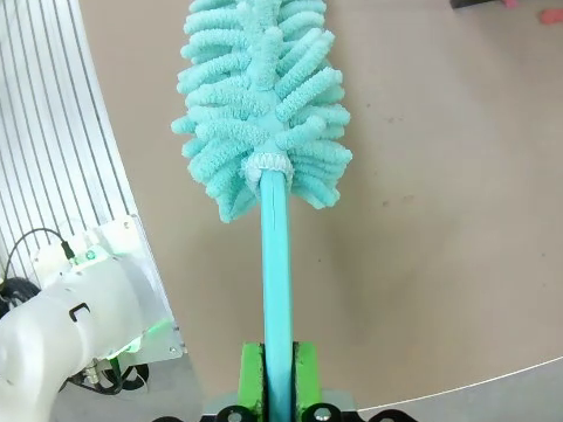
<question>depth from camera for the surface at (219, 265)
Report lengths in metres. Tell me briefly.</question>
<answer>About 0.476 metres.</answer>
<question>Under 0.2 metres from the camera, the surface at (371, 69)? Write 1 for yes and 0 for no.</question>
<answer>0</answer>
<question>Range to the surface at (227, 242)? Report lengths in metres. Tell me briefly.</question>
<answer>It's roughly 0.467 metres from the lens.</answer>
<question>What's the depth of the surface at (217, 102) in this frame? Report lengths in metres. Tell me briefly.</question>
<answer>Roughly 0.157 metres.</answer>
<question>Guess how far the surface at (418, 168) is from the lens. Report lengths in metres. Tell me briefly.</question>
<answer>Maybe 0.397 metres.</answer>
